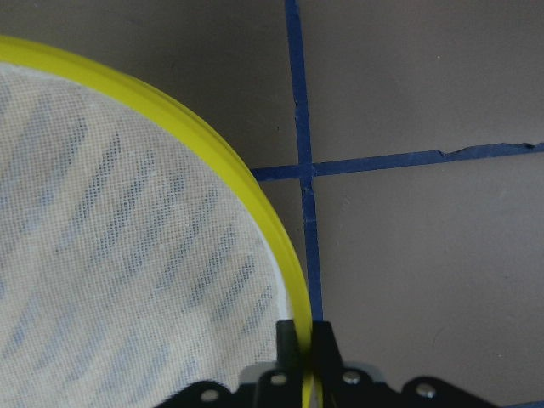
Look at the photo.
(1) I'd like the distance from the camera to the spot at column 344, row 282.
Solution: 0.313 m
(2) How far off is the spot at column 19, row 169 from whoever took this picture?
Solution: 0.148 m
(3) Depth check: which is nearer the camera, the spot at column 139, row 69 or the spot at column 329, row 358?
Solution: The spot at column 329, row 358
